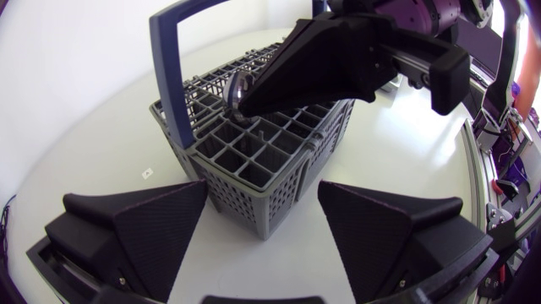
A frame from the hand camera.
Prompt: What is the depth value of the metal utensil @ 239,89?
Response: ~5.1 in

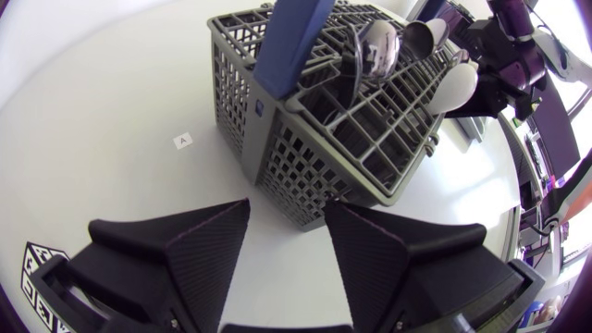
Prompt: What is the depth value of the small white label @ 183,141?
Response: ~7.6 in

